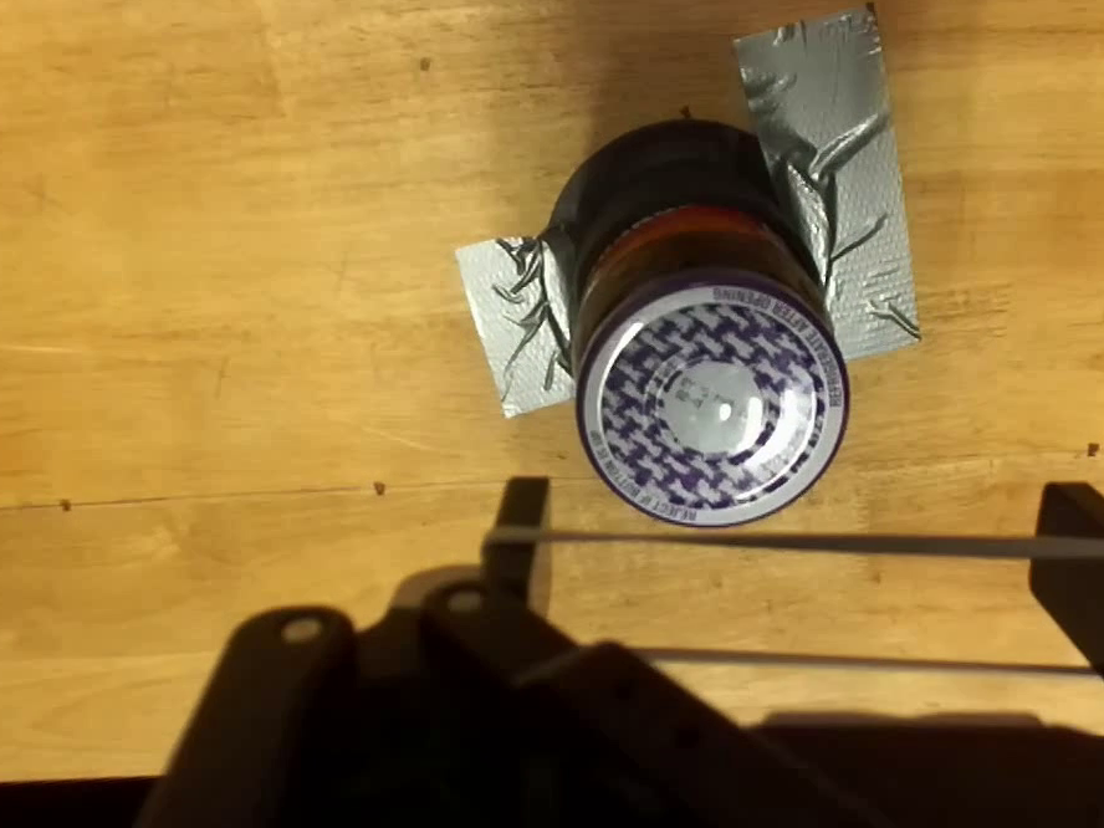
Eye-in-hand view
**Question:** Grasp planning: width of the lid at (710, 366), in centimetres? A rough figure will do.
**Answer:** Roughly 6 centimetres.

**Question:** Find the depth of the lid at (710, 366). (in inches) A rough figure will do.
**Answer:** Roughly 8 inches.

